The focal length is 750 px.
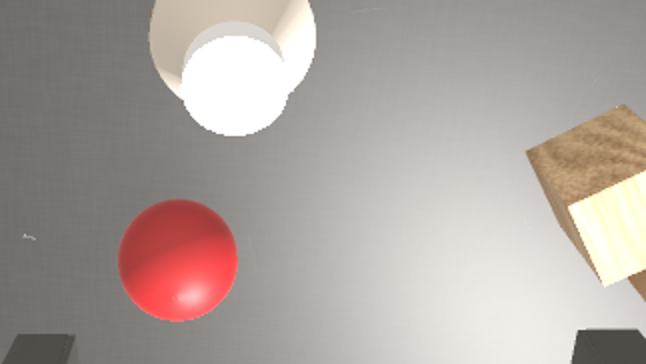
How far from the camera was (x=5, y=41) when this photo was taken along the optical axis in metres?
0.316

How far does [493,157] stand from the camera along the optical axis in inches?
14.91

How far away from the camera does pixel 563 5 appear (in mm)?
343

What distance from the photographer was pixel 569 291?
1.405 feet

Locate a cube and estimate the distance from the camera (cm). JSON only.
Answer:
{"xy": [621, 193], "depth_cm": 33.6}

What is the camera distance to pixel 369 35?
0.338 metres

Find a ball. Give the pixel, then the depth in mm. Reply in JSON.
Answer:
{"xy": [177, 259], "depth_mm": 325}

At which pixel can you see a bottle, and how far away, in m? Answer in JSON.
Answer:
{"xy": [231, 21], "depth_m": 0.212}

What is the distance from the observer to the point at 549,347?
1.469 ft
